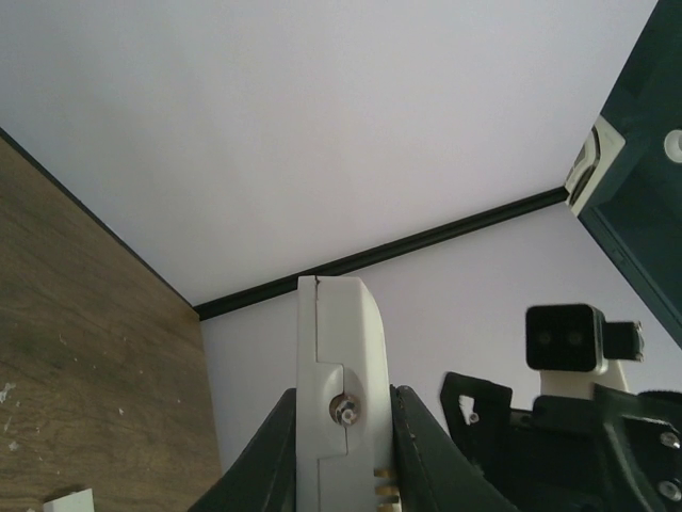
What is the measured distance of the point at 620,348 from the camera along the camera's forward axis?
241mm

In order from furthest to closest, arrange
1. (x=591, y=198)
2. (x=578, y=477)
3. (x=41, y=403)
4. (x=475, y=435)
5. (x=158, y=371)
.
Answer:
(x=591, y=198) → (x=158, y=371) → (x=41, y=403) → (x=475, y=435) → (x=578, y=477)

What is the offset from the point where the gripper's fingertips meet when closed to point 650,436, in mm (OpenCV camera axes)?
(136, 44, 90)

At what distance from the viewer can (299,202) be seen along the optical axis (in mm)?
785

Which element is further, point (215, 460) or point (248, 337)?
point (248, 337)

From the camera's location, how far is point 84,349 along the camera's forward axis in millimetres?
487

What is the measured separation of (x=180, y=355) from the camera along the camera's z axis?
2.489 feet

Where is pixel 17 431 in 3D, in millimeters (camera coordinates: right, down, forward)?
(-285, 149, 359)

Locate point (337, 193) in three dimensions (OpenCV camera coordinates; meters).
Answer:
(-0.015, -0.126, 0.802)

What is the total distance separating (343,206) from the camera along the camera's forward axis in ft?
2.757

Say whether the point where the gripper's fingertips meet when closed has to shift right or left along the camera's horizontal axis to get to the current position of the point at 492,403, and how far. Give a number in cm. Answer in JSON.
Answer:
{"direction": "right", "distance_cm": 8.4}

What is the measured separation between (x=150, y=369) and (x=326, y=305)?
64.4cm

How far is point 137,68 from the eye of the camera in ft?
1.612

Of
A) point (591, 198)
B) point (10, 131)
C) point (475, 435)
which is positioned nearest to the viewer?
point (475, 435)

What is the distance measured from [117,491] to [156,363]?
22.0 centimetres

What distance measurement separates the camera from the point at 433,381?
86.2 cm

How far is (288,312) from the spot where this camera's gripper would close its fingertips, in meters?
0.895

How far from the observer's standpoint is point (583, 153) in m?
2.600

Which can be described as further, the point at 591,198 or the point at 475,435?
the point at 591,198

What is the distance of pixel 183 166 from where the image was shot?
63.2cm

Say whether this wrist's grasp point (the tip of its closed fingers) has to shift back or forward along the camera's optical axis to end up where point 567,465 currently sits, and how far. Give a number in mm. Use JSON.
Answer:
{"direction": "forward", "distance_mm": 120}

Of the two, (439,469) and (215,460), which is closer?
(439,469)

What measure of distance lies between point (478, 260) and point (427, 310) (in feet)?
0.594

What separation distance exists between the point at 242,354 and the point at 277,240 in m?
0.275

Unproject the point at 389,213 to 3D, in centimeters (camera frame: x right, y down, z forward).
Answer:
(9.6, -10.0, 91.4)

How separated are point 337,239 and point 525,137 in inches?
17.47

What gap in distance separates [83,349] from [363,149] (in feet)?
1.677
